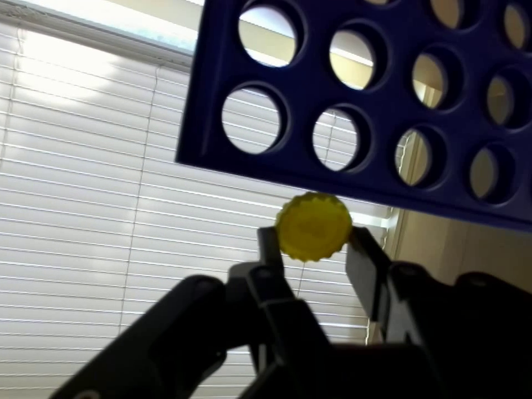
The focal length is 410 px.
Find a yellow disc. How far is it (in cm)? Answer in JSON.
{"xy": [314, 222], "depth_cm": 16.1}
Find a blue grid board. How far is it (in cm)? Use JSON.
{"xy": [400, 26], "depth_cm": 15.7}
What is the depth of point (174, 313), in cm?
10.5
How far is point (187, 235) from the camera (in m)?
0.693
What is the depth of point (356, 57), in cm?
70.5
